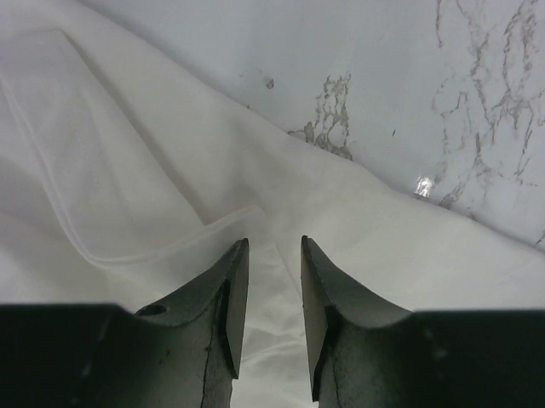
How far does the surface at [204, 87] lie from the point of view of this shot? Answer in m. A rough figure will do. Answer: 0.14m
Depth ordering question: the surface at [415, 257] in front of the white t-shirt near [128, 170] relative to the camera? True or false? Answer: false
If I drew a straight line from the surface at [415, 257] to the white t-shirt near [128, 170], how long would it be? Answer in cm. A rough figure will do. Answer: 16cm
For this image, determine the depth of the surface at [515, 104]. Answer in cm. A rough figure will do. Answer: 17cm
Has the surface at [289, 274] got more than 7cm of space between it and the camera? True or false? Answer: true
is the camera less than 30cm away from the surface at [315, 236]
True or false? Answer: true
